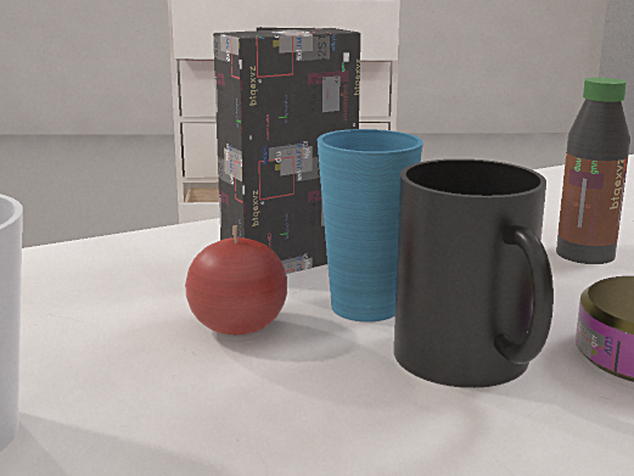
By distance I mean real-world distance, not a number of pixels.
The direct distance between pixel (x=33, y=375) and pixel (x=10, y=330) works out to 9.0 centimetres.
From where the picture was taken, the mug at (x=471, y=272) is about 42.3 centimetres away.
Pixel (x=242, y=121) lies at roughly 54.4 centimetres from the camera.
